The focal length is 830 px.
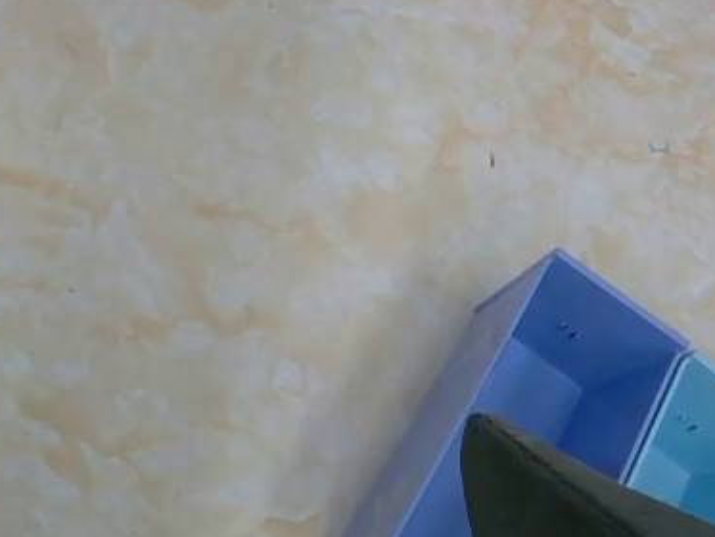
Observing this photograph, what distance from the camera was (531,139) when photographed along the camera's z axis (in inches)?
20.44

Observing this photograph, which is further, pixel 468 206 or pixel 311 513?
pixel 468 206

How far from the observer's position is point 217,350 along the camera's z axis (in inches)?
15.52

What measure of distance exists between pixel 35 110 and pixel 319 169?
0.499ft

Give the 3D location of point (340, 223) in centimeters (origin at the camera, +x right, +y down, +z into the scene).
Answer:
(-1.1, -2.3, 44.8)

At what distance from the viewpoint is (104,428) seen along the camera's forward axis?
35.9 centimetres

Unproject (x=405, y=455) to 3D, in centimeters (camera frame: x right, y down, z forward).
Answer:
(2.1, 8.7, 38.7)

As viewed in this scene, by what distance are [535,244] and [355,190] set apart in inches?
4.29

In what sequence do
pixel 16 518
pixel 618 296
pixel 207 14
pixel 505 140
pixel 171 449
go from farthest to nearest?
pixel 505 140, pixel 207 14, pixel 618 296, pixel 171 449, pixel 16 518

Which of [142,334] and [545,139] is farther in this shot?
[545,139]

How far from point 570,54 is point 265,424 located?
0.318 meters

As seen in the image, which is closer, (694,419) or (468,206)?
(694,419)

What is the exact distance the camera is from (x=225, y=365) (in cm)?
39.3

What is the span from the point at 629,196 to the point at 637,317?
0.152m

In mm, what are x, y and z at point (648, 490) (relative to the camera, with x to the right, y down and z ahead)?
(148, 115, 449)

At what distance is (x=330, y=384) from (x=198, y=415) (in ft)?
0.227

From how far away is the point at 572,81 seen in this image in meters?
0.549

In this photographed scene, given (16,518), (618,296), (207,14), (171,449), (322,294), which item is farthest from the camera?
(207,14)

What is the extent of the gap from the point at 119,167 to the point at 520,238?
0.226 meters

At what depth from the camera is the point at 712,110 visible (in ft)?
1.918

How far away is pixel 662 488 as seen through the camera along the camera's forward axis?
0.454m

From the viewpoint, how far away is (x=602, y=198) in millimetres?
522

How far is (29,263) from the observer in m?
0.375
